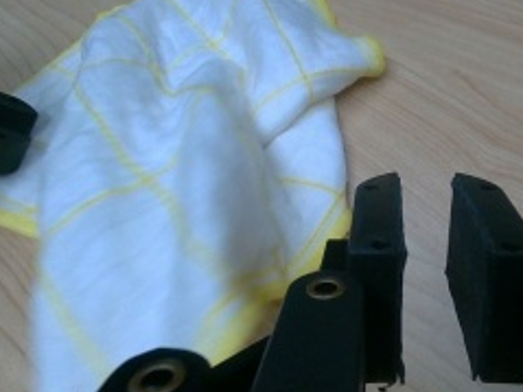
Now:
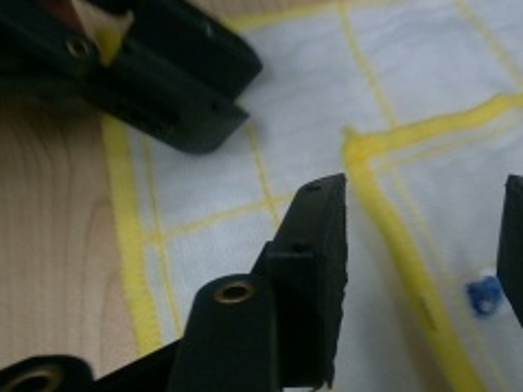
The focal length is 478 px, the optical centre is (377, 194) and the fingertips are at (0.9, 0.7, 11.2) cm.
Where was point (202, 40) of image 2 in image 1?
out of view
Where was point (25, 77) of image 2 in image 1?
out of view
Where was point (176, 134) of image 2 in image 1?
out of view
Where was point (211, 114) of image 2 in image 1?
[1, 142]
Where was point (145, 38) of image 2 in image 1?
out of view
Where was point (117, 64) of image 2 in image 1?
out of view
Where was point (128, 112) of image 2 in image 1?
out of view
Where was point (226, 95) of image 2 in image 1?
[9, 129]
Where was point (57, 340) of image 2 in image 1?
out of view
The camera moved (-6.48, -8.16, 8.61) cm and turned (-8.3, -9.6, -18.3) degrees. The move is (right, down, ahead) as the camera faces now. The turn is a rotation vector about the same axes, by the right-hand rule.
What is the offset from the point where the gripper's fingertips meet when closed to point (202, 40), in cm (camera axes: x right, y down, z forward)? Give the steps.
In image 1: out of view, so can't triangulate
Estimated depth ≈ 15.5 cm
Right of the camera = (x - centre x) * depth / focal length = (202 - 377) * 15.5 / 478 = -5.7 cm
Down from the camera = (y - centre y) * depth / focal length = (40 - 194) * 15.5 / 478 = -5.0 cm
From the fingertips = (right, down, depth) - fingertips = (-5.7, -5.0, 15.5) - (0.9, 0.7, 11.2) = (-6.6, -5.7, 4.3) cm
Between the fingers? no
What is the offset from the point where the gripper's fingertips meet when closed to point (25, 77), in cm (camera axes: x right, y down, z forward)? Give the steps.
In image 1: out of view, so can't triangulate
Estimated depth ≈ 12.0 cm
Right of the camera ≈ -9.0 cm
Down from the camera ≈ -3.0 cm
From the fingertips = (right, down, depth) - fingertips = (-9.0, -3.0, 12.0) - (0.9, 0.7, 11.2) = (-9.9, -3.7, 0.8) cm
Between the fingers? no
